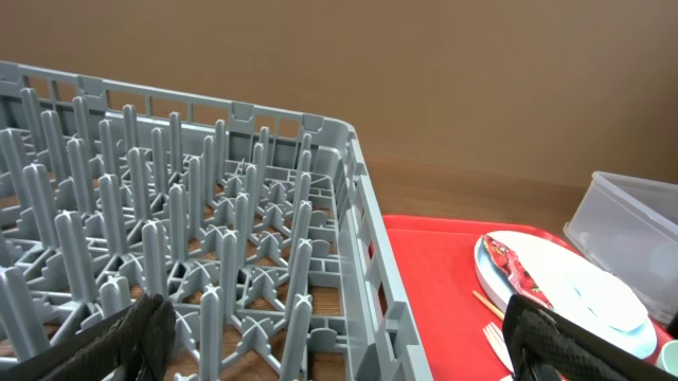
how far between the surface at column 436, row 288 and the surface at column 193, row 152
Answer in centimeters. Answer in JSON.
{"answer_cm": 35.0}
Work out which of the surface at column 386, row 204 and the surface at column 369, row 155 is closer to the camera. Answer in JSON.
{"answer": "surface at column 386, row 204"}
depth of the surface at column 606, row 19
Answer in centimeters. Answer in JSON.
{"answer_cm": 56.1}
Next: the surface at column 193, row 152 or the surface at column 262, row 323, which is closer to the camera? Answer in JSON.
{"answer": "surface at column 262, row 323"}
quick check: the surface at column 337, row 318 or the surface at column 436, row 288 closer to cam? Answer in JSON.
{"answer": "surface at column 337, row 318"}
Please give distance of the surface at column 262, row 323 from the surface at column 369, row 155. Answer in centimeters. Answer in JSON.
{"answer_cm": 43.9}
